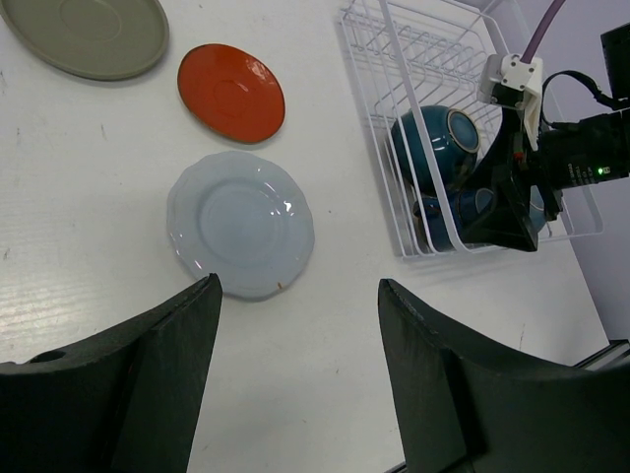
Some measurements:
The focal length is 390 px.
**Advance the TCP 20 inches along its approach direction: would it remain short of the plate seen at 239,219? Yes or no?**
No

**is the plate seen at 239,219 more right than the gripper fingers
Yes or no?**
No

